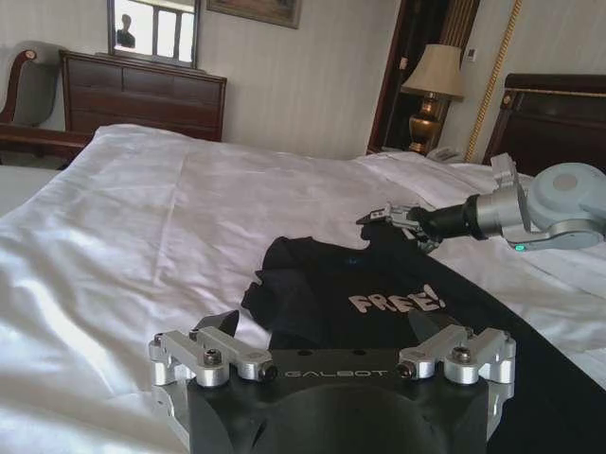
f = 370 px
The depth at the point at 430,42 is eleven feet.
The estimated depth of the point at 559,120 from the camera is six feet.
The point at 201,28 lies at roughly ten feet from the camera.
